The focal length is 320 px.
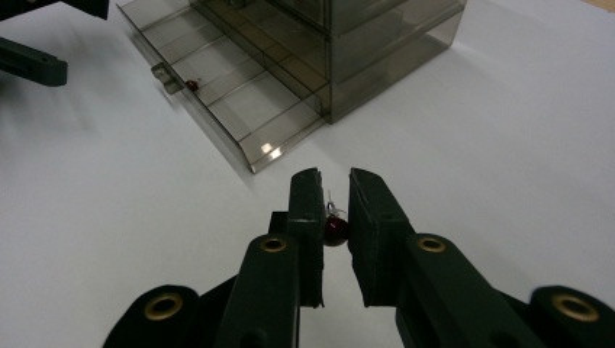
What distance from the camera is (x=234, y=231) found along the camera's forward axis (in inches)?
7.37

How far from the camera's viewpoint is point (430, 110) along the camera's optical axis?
22.8 cm

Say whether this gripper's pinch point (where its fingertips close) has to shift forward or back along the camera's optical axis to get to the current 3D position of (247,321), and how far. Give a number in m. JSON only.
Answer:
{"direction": "back", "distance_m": 0.063}

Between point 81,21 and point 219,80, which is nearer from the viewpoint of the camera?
point 219,80

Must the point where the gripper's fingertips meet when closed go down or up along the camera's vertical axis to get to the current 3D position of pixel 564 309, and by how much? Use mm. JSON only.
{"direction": "down", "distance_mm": 17}

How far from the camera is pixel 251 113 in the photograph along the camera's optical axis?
24.1cm

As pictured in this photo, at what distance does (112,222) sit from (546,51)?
34.6cm

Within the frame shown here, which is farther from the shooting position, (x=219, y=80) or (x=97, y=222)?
(x=219, y=80)

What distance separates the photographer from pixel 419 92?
0.785ft

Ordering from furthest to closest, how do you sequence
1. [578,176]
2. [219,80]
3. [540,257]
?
[219,80] → [578,176] → [540,257]

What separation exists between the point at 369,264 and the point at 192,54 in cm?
27.7

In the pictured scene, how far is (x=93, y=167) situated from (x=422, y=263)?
23.9 cm

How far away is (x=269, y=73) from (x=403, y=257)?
0.226 meters

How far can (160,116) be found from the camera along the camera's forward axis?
0.247 metres

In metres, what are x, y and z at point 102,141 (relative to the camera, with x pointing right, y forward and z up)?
(-0.155, 0.238, 0.024)

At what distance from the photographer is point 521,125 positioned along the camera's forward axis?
0.215 meters

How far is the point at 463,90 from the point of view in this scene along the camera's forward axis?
0.237 m

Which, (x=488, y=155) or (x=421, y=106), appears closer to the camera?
(x=488, y=155)

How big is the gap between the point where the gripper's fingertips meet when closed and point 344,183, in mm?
89

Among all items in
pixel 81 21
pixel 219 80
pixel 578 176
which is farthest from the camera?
pixel 81 21

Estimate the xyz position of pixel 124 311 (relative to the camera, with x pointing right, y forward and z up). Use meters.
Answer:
(-0.097, 0.166, -0.073)

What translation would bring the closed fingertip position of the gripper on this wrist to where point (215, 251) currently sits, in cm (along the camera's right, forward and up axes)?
(-6.2, 6.9, -3.8)

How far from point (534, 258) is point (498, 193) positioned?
40 mm

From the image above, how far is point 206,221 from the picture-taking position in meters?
0.192

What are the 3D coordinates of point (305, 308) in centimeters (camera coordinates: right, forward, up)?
(-0.1, 16.0, -6.9)

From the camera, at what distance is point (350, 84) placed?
20.6cm

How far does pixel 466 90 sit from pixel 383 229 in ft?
0.681
